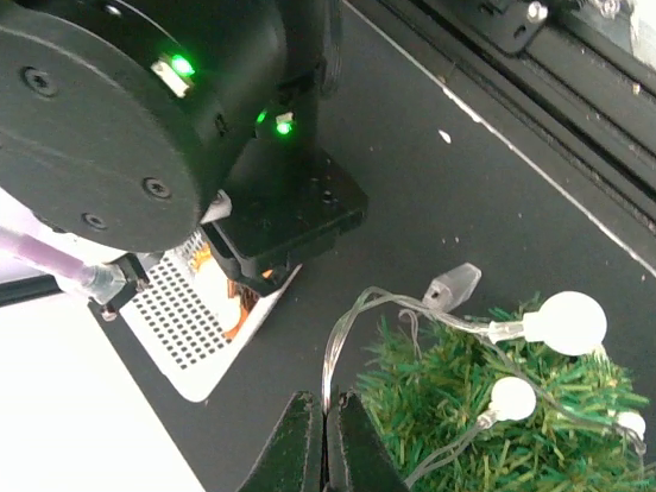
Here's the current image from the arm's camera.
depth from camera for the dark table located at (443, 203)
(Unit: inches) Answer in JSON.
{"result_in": 17}

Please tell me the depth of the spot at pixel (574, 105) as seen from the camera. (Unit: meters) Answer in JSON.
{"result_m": 0.37}

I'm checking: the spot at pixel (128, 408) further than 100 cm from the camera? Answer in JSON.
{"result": false}

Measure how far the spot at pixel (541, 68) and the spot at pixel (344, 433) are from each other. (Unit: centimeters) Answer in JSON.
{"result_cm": 39}

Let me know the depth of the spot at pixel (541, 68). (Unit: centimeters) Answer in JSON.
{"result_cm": 38}

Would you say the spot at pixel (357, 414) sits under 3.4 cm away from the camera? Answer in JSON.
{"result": false}

